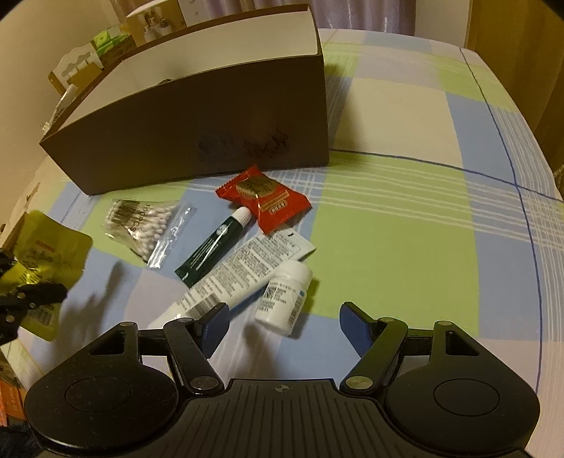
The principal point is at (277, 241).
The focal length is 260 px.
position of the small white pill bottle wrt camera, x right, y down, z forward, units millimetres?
(0, 38, 163)
